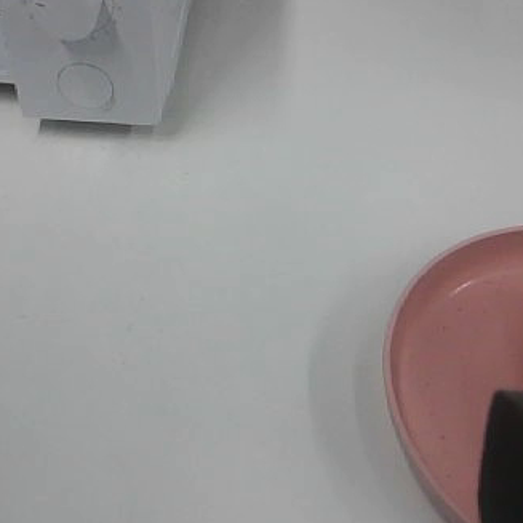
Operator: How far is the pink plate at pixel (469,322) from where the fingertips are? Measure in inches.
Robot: 13.1 inches.
